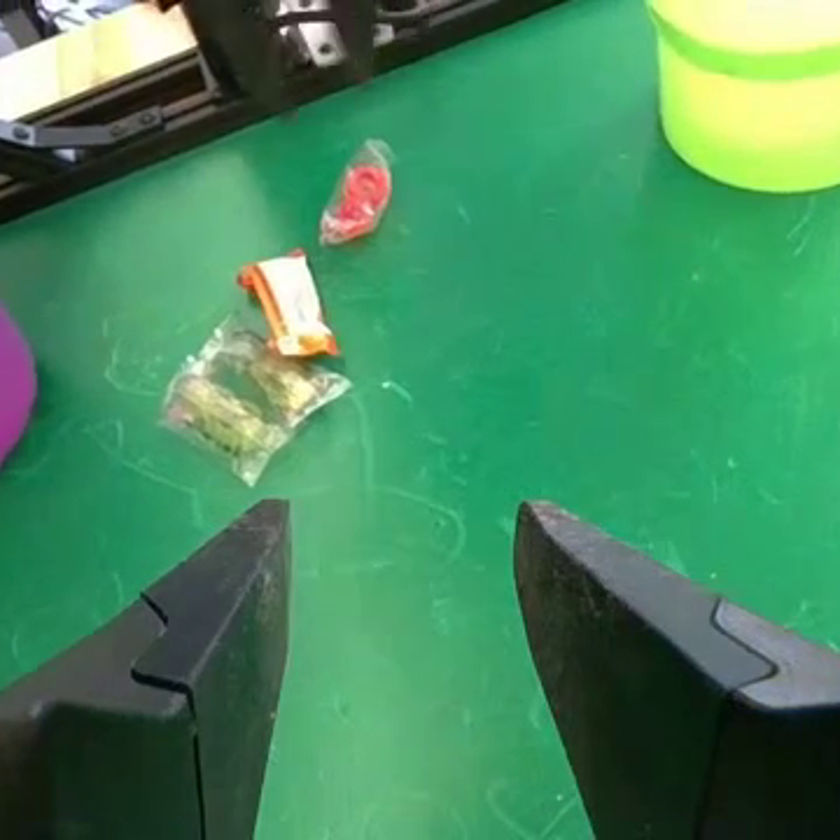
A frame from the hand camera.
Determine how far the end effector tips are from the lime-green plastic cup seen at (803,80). The gap is 28.2 centimeters.
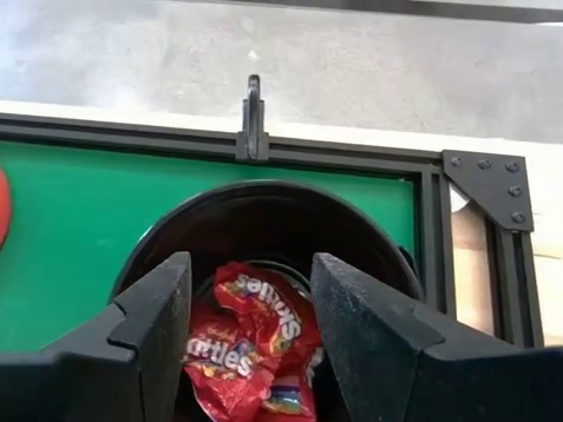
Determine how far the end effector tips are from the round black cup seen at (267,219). The gap is 12.1 centimeters.
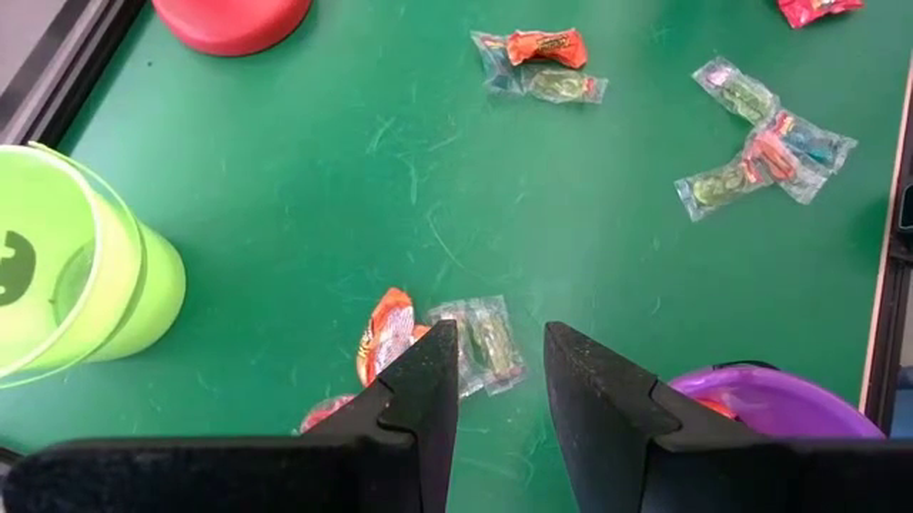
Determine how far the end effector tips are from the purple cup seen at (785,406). The gap is 22.2 centimeters.
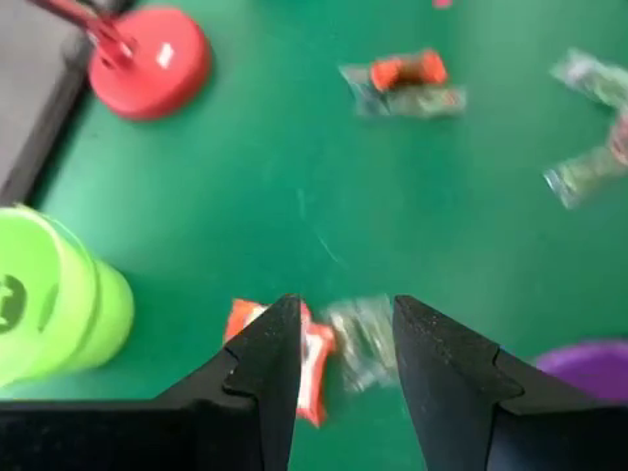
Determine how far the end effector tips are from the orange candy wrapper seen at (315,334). The gap is 26.7 centimeters.
